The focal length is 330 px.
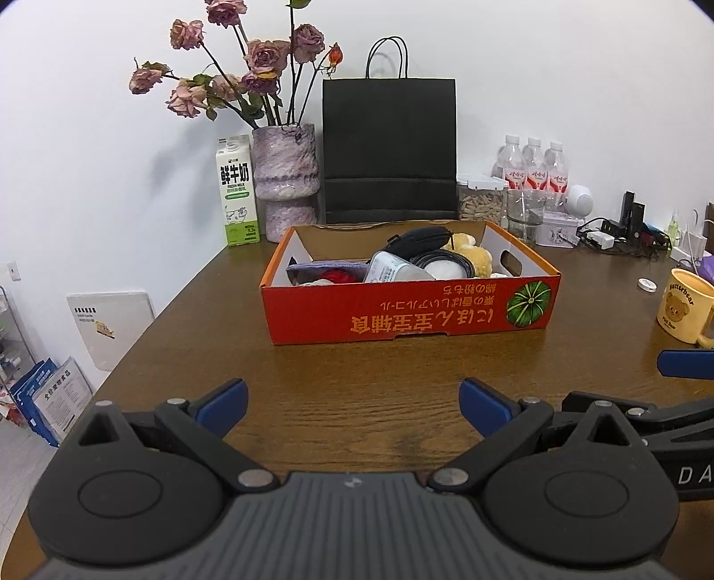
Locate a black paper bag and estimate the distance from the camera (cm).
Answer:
[388,147], 58.5 cm

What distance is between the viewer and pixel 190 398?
0.284 meters

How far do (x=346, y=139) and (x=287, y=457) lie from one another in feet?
1.803

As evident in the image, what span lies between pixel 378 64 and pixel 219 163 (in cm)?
40.2

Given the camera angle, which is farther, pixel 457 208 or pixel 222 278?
pixel 457 208

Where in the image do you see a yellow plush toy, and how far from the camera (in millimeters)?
(473, 259), 423 millimeters

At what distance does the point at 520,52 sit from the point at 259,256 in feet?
2.491

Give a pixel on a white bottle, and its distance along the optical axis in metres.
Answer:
(395, 270), 0.360 metres

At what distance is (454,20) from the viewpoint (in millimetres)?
526

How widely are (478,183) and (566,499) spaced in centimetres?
65.1

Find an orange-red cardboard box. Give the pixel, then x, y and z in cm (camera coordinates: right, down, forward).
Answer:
[411, 312], at (5.8, 1.4, 33.9)

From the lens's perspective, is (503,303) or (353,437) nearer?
(353,437)

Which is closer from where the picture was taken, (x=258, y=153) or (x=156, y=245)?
(x=258, y=153)

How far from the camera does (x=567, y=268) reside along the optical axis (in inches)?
20.47

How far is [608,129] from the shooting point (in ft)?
1.978

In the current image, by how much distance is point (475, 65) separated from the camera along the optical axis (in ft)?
1.894

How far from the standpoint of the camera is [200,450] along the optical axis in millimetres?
67

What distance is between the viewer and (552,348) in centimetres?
32.6

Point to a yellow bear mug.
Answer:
(683, 308)

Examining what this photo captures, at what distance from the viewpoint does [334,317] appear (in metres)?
0.340

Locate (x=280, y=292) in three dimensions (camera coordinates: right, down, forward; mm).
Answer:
(-72, -6, 323)

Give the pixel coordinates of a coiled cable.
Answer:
[442, 261]

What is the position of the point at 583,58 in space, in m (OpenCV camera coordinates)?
(0.579, -0.609, 0.523)
